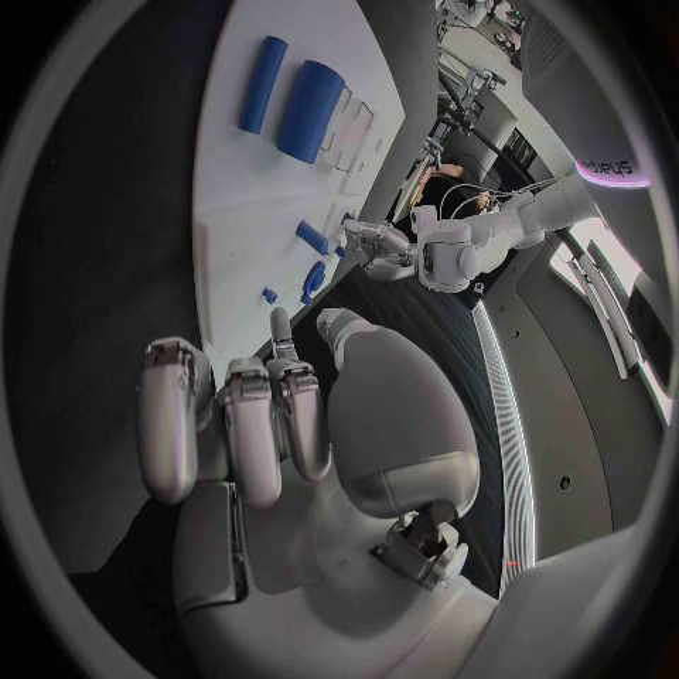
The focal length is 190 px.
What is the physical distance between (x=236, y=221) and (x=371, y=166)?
27.5cm

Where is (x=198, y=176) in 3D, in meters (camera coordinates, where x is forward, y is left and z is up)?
(0.082, 0.082, 0.079)

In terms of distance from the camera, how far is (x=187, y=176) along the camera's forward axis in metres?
0.079

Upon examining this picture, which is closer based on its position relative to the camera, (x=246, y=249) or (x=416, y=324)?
(x=246, y=249)

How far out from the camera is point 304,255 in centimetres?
27.5

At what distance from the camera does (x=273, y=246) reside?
18.0 cm

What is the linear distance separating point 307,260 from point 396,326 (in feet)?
3.405

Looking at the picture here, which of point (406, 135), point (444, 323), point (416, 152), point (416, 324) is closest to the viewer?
point (406, 135)

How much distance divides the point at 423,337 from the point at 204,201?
1471mm

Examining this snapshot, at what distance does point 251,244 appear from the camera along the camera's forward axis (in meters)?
0.147

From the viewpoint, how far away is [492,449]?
3.618 feet

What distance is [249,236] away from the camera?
14.1 cm

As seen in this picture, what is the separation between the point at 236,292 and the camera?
0.164 meters

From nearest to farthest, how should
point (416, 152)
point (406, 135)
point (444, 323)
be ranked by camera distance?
1. point (406, 135)
2. point (416, 152)
3. point (444, 323)

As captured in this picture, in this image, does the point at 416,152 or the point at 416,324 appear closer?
the point at 416,152

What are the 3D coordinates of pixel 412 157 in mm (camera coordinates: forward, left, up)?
(527, -278, 517)

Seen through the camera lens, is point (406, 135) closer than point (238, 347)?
No

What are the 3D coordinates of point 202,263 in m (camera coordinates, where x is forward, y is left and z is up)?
(0.115, 0.096, 0.044)

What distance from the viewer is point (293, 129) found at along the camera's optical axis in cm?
10.1

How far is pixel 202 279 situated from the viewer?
123 mm

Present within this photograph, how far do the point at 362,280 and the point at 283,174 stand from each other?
1198 millimetres

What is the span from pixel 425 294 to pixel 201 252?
2057mm

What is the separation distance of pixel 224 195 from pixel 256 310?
0.408ft
